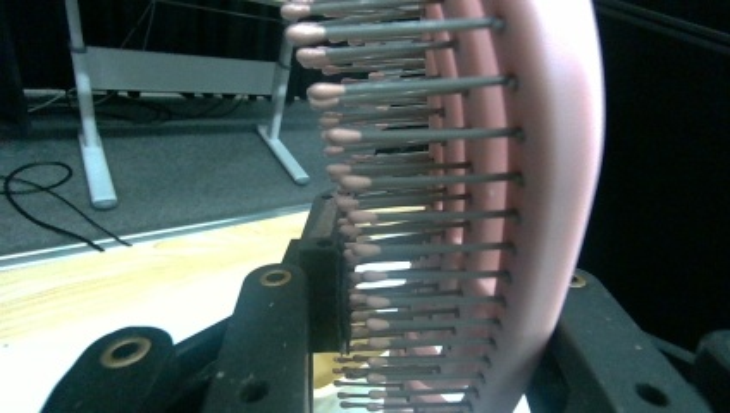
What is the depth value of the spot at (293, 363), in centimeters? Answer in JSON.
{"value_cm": 5.4}

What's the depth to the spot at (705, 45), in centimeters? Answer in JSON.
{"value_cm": 80.6}

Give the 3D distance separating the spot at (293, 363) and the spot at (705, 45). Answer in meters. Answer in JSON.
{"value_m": 1.122}

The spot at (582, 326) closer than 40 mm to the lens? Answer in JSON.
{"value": false}

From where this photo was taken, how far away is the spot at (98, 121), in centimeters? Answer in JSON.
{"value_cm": 157.8}

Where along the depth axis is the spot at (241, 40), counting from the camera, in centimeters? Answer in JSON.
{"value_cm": 161.1}

